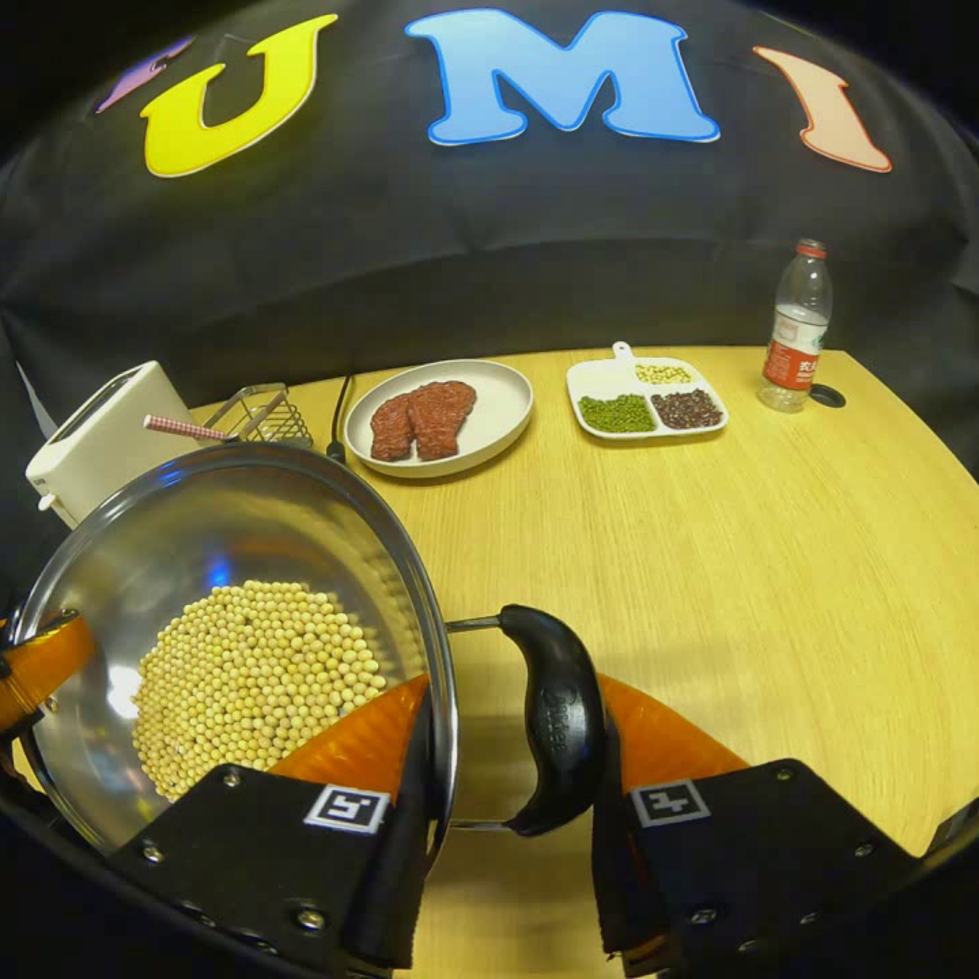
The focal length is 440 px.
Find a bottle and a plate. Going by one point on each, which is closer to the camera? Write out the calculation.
Bottle: at (801, 294), depth ≈ 30.8 cm
Plate: at (499, 416), depth ≈ 45.6 cm
Depths: 30.8 < 45.6
Answer: bottle
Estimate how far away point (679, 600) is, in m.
0.276
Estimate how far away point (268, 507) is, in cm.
19.4
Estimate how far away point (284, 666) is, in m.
0.172
